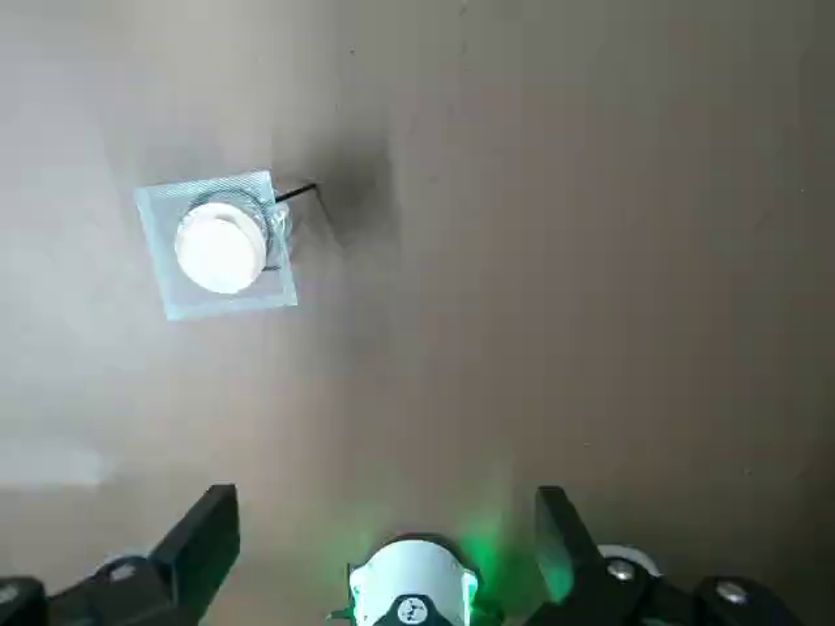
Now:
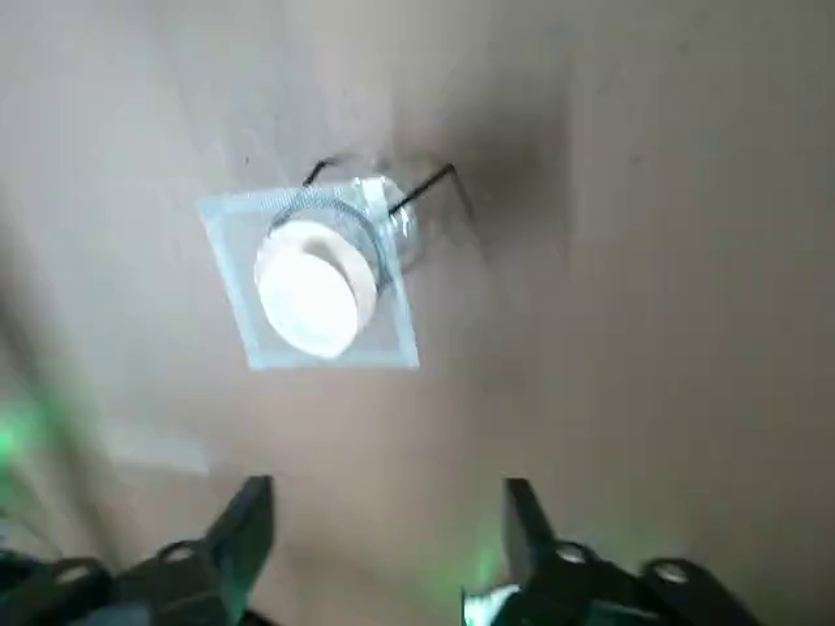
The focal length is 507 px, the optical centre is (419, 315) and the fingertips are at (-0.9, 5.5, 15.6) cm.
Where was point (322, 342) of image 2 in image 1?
[228, 286]
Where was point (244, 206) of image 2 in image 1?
[170, 193]
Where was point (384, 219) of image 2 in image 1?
[272, 203]
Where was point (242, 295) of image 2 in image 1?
[164, 260]
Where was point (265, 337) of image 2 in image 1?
[180, 293]
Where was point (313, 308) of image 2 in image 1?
[222, 258]
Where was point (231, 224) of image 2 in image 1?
[159, 206]
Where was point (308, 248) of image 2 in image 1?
[219, 217]
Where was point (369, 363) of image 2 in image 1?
[261, 305]
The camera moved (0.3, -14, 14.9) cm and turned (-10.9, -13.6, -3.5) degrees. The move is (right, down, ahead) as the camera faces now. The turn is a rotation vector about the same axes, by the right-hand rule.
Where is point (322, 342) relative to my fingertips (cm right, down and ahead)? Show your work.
Same point in image 1: (228, 286)
Lens distortion: small
Corrected for the turn = (228, 286) rotated by (10.9, 13.6, 3.5) degrees = (358, 183)
Disparity in y = 183 - 342 = -159 px
Pixels from centre = 183 - 315 = -132 px
Depth = (focal length * move down - pixels from centre * move ahead) / disparity = (507 * (-14) - (-132) * 14.9) / (-159) = (-7098 - (-1966.8)) / (-159) = -5131.2 / (-159) = 32.3 cm
Right of the camera = (x - centre x) * depth / focal length = (322 - 419) * 32.3 / 507 = -6.2 cm
Down from the camera = (y - centre y) * depth / focal length = (342 - 315) * 32.3 / 507 = 1.7 cm
Offset = (right, down, depth) - fingertips = (-6.2, 1.7, 32.3) - (-0.9, 5.5, 15.6) = (-5.3, -3.8, 16.7) cm
Between the fingers? no
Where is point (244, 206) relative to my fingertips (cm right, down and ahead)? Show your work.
Same point in image 1: (170, 193)
Lens distortion: small
Corrected for the turn = (170, 193) rotated by (10.9, 13.6, 3.5) degrees = (306, 88)
Disparity in y = 88 - 206 = -118 px
Pixels from centre = 88 - 315 = -227 px
Depth = (focal length * move down - pixels from centre * move ahead) / disparity = (507 * (-14) - (-227) * 14.9) / (-118) = (-7098 - (-3382.3)) / (-118) = -3715.7 / (-118) = 31.5 cm
Right of the camera = (x - centre x) * depth / focal length = (244 - 419) * 31.5 / 507 = -10.9 cm
Down from the camera = (y - centre y) * depth / focal length = (206 - 315) * 31.5 / 507 = -6.8 cm
Offset = (right, down, depth) - fingertips = (-10.9, -6.8, 31.5) - (-0.9, 5.5, 15.6) = (-10.0, -12.3, 15.9) cm
Between the fingers? no
